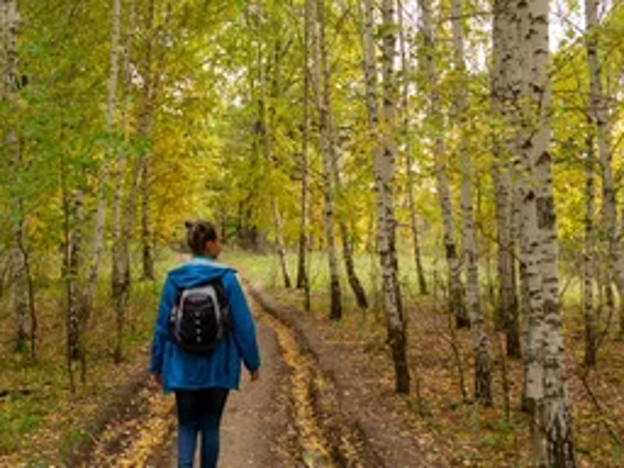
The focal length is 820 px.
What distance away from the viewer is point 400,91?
11533 mm

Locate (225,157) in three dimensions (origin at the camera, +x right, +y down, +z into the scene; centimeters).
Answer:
(-408, -355, 3752)

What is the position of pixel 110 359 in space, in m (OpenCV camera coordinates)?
(-3.73, 2.32, 14.73)

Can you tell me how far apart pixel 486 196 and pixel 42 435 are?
15.5 meters

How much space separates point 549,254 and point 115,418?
5.88m

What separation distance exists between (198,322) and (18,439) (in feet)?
11.9

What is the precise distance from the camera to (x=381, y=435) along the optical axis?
9737 mm

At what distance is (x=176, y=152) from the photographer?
90.8 feet

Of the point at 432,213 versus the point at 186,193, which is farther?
the point at 186,193

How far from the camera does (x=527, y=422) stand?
10.8 meters

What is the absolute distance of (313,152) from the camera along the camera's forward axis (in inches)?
1145

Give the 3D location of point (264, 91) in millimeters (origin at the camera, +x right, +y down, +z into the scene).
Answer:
(-1794, -5168, 29562)

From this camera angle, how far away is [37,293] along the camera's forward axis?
26.3 meters

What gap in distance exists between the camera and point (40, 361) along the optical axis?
13819 millimetres

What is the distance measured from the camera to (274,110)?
1219 inches

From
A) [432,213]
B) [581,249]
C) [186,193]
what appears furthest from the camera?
[186,193]

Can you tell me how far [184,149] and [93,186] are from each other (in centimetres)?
1299

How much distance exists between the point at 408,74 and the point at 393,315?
12.4 ft

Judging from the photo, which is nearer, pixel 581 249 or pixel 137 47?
pixel 581 249

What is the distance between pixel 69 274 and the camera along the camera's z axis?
1320 cm

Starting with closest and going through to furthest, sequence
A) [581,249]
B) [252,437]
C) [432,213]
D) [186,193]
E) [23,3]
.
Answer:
[252,437]
[581,249]
[23,3]
[432,213]
[186,193]

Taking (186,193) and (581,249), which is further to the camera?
(186,193)

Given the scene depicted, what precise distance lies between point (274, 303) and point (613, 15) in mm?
14030
